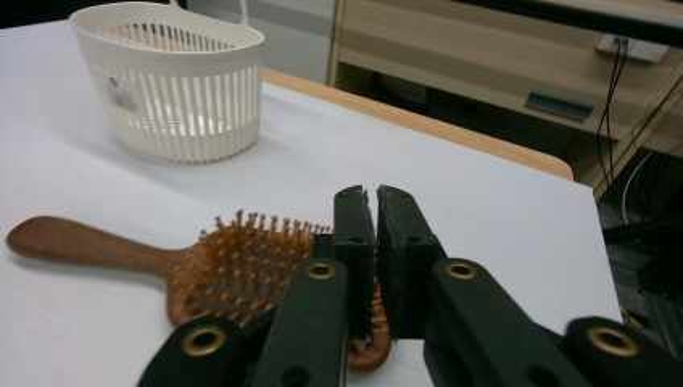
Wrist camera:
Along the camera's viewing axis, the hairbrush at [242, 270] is 20 centimetres out.
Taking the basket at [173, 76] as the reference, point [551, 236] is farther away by 4 centimetres.
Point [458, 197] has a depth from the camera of 33 centimetres.
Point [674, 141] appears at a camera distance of 122 centimetres.
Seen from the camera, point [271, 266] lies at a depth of 20 centimetres.
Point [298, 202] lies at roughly 29 centimetres from the camera.
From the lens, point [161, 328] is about 19 centimetres away.
